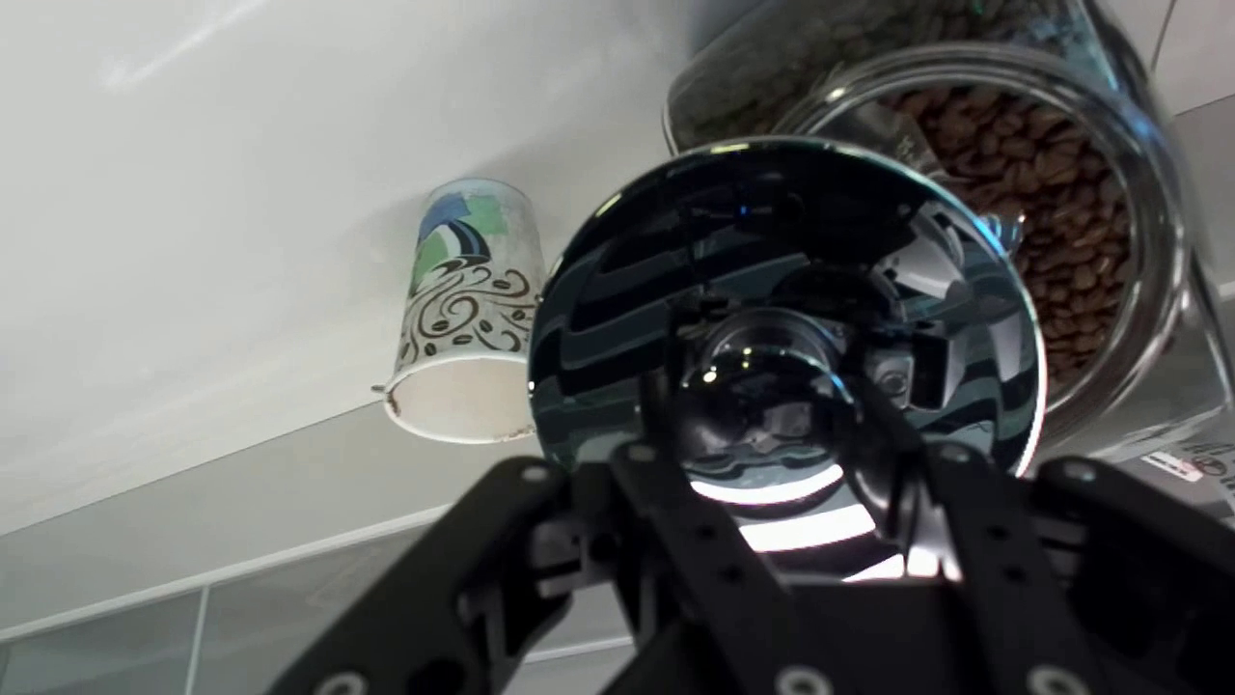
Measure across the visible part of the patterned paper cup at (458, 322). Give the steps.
True size ≈ 13.3 cm
Endpoints: (451, 442), (467, 179)
Size in pixels = √((467 - 451)² + (442 - 179)²) = 263 px
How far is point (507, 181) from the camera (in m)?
0.36
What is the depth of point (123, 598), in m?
0.60
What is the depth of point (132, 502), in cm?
64.2
